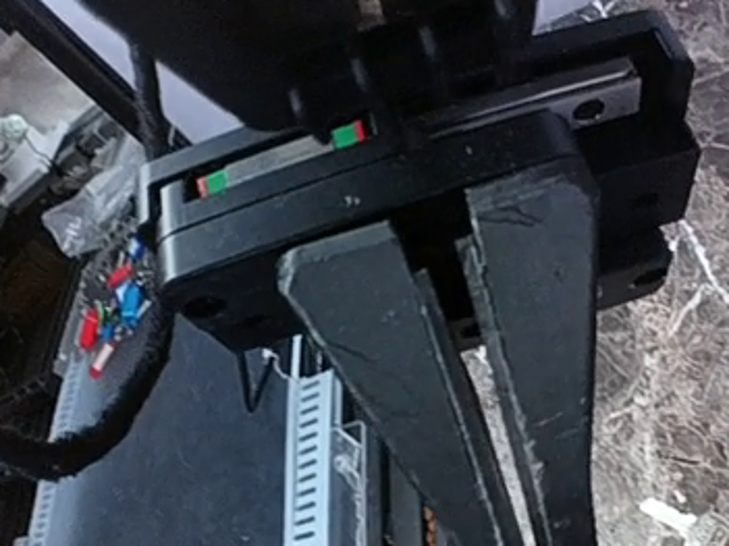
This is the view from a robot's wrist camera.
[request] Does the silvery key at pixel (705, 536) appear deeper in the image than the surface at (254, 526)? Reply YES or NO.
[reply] NO.
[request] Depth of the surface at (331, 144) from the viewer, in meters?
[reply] 0.115 meters or so.
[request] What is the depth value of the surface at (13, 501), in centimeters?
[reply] 74.8 centimeters or so.
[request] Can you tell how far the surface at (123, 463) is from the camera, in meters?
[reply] The surface at (123, 463) sits about 0.627 meters away.
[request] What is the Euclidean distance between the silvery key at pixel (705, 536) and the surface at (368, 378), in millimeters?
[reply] ~289 millimeters
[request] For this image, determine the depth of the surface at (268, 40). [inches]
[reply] I'd say 2.5 inches.
